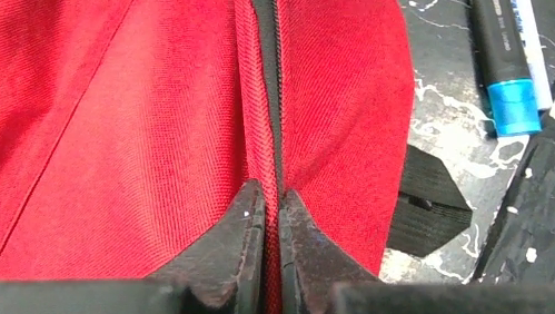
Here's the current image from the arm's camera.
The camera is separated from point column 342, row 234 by 0.178 m.
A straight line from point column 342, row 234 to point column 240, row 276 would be 0.104 m long.
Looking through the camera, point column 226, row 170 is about 0.179 m away.
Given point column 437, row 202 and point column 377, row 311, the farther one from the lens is point column 437, row 202.
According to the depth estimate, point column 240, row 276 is 0.079 m from the camera.
